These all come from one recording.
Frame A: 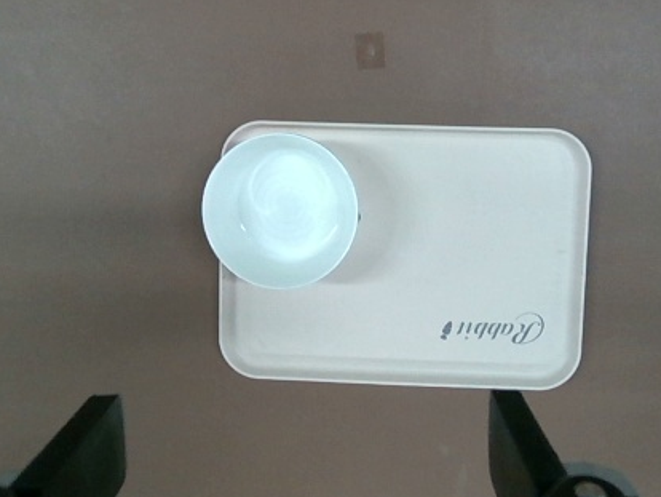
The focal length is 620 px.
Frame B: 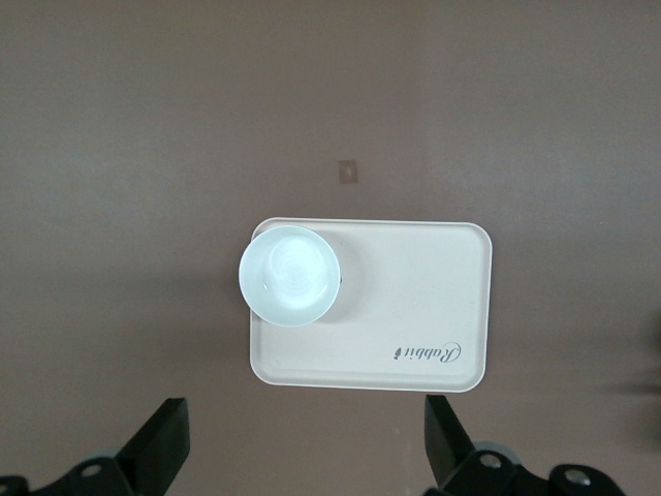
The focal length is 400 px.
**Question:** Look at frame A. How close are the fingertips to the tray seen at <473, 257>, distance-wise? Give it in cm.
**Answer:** 37.5 centimetres

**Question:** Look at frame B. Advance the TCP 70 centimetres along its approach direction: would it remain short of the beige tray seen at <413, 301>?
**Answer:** no

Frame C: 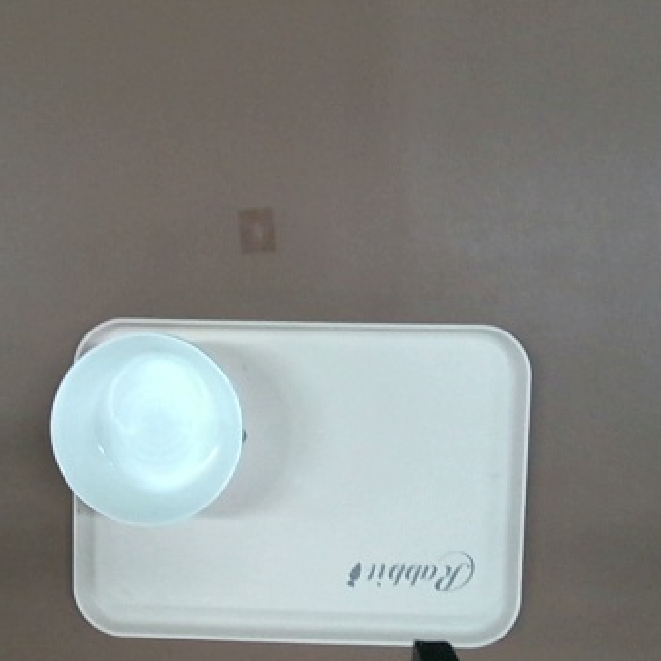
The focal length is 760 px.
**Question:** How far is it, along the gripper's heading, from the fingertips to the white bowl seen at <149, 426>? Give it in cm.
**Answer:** 34.1 centimetres

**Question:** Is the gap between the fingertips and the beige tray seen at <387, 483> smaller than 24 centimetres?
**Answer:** no

